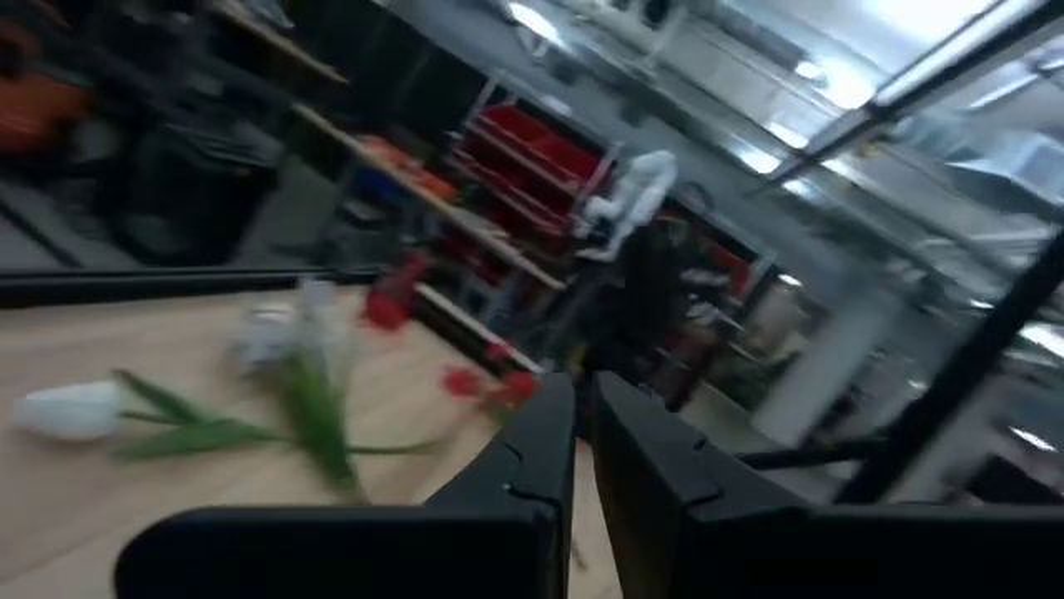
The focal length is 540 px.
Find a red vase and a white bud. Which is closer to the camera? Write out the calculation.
Red vase: pixel (386, 300), depth: about 70.3 cm
White bud: pixel (68, 408), depth: about 27.9 cm
Depths: 27.9 < 70.3
Closer: white bud
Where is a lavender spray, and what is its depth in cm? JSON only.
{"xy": [293, 333], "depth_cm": 44.9}
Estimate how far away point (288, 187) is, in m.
4.433
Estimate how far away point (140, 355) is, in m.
0.386
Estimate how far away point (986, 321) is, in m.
0.661
